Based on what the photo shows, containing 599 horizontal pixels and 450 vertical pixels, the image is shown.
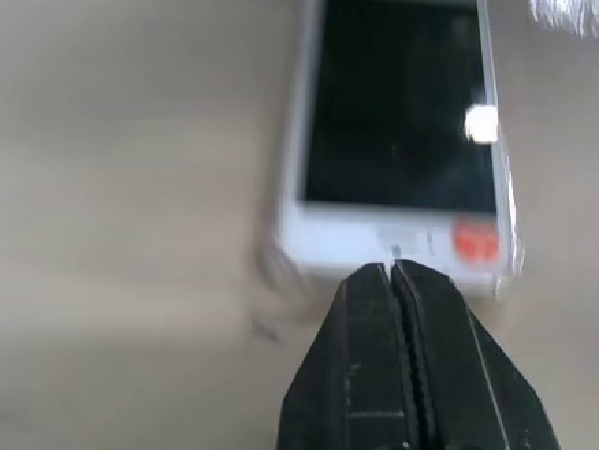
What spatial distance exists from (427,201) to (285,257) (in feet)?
0.12

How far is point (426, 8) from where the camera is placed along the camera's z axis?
0.17 m

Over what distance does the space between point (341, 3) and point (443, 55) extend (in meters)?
0.04

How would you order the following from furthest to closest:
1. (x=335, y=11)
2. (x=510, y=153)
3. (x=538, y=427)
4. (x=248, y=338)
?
(x=335, y=11)
(x=510, y=153)
(x=248, y=338)
(x=538, y=427)

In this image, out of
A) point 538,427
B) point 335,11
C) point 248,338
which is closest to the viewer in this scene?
point 538,427

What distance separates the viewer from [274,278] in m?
0.13

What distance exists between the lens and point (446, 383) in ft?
0.20

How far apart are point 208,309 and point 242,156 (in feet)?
0.15

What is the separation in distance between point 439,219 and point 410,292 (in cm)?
5.8

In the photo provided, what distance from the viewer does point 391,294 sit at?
0.08 meters

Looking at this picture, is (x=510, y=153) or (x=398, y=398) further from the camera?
(x=510, y=153)

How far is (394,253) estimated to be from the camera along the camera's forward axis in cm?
12.5

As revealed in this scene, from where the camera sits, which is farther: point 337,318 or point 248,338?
point 248,338

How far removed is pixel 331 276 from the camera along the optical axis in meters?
0.12

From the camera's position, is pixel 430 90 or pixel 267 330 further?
pixel 430 90

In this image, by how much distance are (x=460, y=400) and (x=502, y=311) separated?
6.5 centimetres

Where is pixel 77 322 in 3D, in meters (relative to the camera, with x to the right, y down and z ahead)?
(-0.048, 0.021, 0.119)

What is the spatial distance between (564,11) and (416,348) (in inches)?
6.48

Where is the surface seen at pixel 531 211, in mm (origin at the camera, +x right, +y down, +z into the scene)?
(59, -4, 134)

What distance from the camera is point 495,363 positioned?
6.5 centimetres

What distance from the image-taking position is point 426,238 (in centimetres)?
12.7

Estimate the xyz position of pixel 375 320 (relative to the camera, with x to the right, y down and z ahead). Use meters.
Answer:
(0.010, 0.013, 0.072)

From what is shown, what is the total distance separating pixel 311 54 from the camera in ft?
0.54
